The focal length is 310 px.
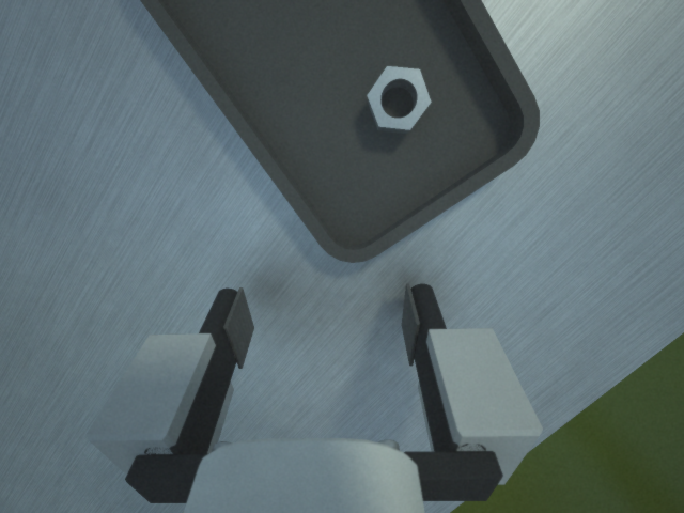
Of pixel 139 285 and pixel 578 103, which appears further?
pixel 139 285

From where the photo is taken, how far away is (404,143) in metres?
0.120

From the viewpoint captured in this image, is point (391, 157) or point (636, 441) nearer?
point (391, 157)

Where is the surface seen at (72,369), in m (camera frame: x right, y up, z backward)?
(-0.143, -0.060, -0.164)

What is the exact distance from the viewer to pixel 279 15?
0.113 metres

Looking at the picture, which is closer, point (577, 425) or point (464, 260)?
point (464, 260)

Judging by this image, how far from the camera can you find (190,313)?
0.493 feet

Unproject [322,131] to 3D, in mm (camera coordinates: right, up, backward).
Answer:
(-8, 49, -122)

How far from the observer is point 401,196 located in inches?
4.93

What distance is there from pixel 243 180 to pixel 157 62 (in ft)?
0.181

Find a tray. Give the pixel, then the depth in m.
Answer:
[326,119], 0.121 m

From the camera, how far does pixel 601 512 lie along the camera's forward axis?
999mm

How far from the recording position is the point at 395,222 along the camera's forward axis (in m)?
0.127

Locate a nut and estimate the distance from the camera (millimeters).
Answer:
[403,81], 109 millimeters

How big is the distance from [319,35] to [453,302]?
11.9cm

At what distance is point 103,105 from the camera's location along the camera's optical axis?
0.425 ft

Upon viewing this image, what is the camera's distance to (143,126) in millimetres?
130

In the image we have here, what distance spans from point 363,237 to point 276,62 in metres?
0.075

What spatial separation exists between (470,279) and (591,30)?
0.321 ft
